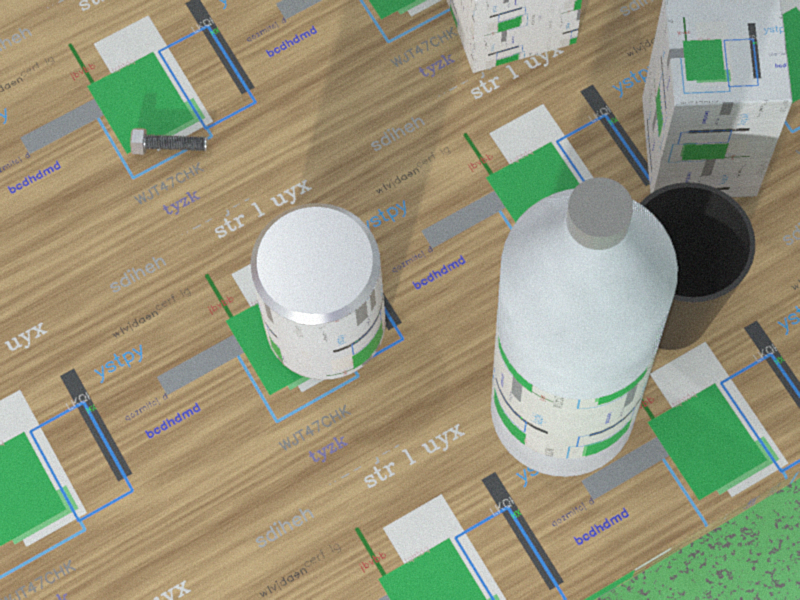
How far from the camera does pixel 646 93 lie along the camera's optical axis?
1242 millimetres

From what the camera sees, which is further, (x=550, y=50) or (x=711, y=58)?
(x=550, y=50)

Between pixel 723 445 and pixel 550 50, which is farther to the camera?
pixel 550 50

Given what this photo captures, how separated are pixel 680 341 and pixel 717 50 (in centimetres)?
18.0

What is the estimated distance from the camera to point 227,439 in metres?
1.192

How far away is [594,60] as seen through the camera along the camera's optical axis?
1.275m

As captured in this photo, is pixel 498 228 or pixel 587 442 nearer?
pixel 587 442

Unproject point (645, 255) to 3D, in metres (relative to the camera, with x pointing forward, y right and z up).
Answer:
(0.941, 0.118, 0.021)

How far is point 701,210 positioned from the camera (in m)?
1.139

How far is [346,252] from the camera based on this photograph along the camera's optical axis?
111.4 centimetres

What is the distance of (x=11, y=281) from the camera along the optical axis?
1.231 metres

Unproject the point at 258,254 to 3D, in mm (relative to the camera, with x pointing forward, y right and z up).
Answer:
(1115, -81, 26)

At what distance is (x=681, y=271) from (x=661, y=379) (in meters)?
0.069

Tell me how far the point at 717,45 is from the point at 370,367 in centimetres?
28.7

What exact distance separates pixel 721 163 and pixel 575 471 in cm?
20.7

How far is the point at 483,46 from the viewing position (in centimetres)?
124.3

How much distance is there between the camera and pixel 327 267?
1.111 m
